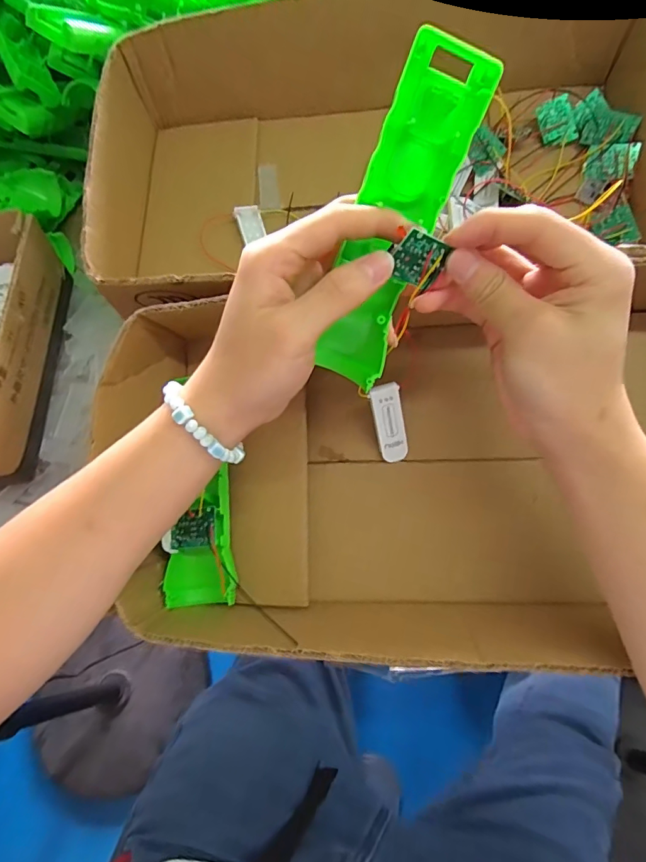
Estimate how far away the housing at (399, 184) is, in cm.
23.6
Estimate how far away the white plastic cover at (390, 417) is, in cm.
32.4
